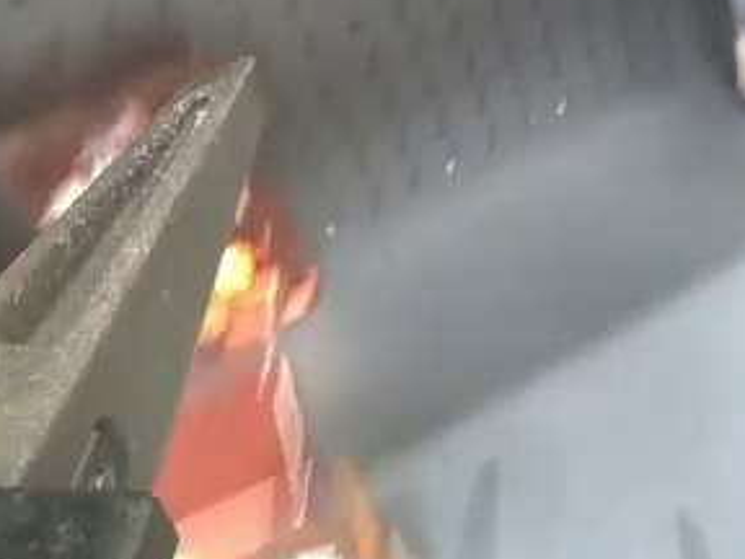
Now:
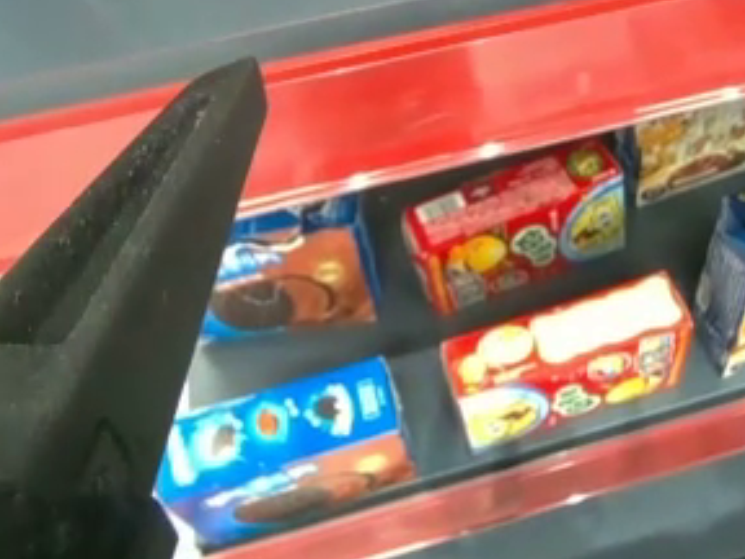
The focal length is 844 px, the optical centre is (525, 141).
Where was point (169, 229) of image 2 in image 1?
on the gripper
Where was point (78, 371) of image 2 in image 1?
on the gripper
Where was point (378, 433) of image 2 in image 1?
out of view
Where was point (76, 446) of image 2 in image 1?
on the gripper
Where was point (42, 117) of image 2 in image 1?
out of view
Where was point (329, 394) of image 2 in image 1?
out of view
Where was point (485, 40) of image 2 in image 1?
out of view
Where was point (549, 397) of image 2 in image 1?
out of view
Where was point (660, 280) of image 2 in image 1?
out of view
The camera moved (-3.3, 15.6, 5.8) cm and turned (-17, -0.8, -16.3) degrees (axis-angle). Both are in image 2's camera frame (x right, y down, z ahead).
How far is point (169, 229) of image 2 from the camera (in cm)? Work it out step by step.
In image 1: it moves with the camera, so can't triangulate
Estimated depth ≈ 9.1 cm
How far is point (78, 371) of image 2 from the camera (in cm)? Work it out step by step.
In image 1: it moves with the camera, so can't triangulate
Estimated depth ≈ 7.4 cm
